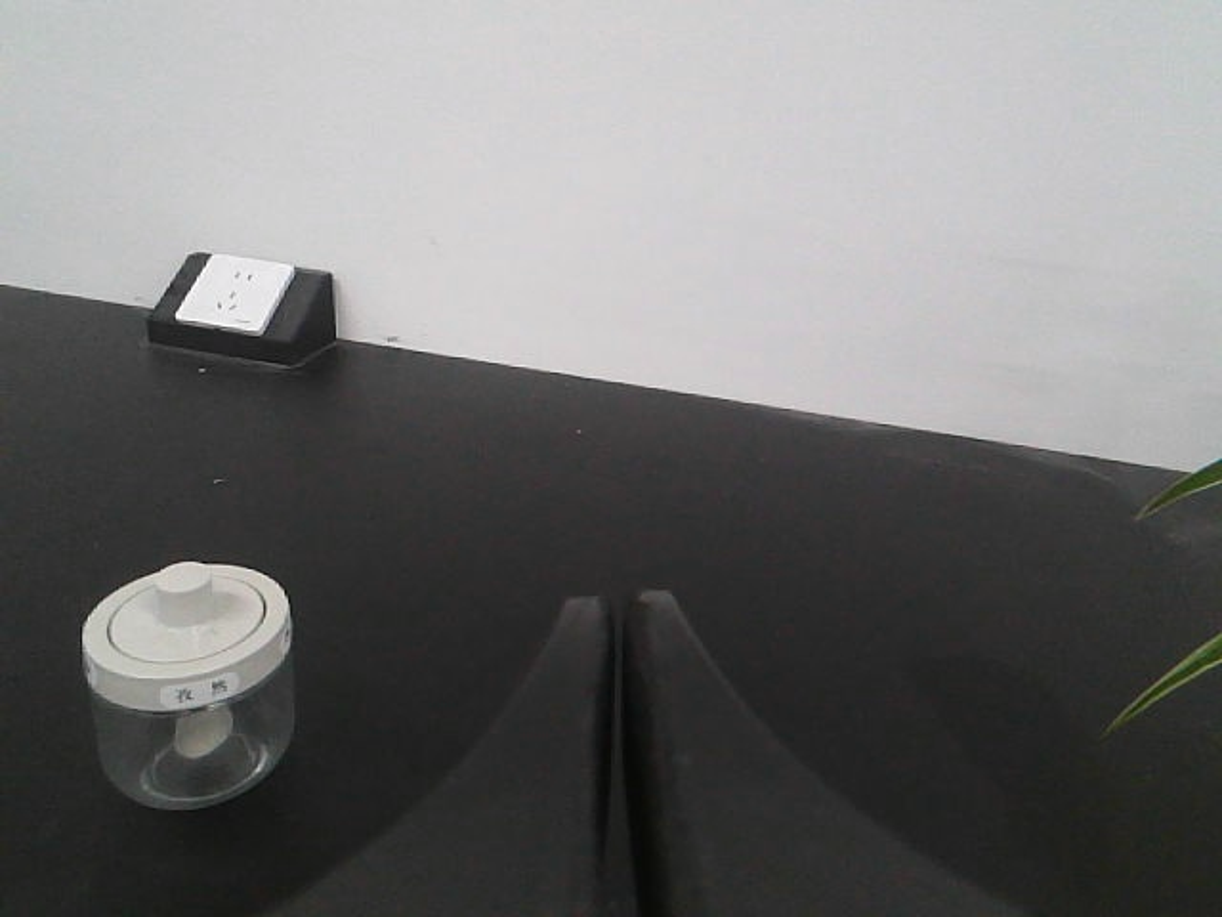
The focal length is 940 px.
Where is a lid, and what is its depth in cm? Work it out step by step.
Position in the image: (188, 635)
Endpoints: (186, 562), (186, 707)
Size in the image = 707 − 562 = 145 px
Real size ≈ 6.2 cm
Distance from the camera = focal length × real size / size in the image = 940 × 6.2 / 145 = 40.2 cm
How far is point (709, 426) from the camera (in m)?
0.839
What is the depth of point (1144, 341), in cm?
82.7
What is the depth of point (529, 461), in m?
0.745
